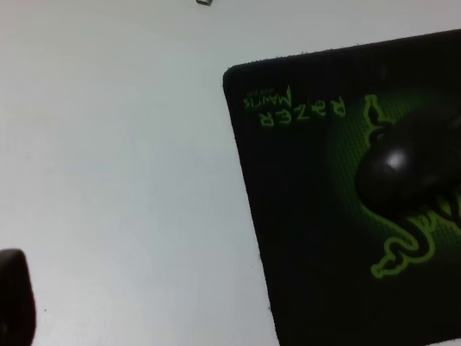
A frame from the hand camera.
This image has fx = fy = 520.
### If the gripper moves 500 mm in the direction it points, is it still short of the mouse seen at (439, 145), or not? Return JSON.
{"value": false}

### The gripper needs to line up with the mouse seen at (439, 145); what side-to-side move does that take in millimetres? Return JSON. Count right as positive.
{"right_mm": 144}

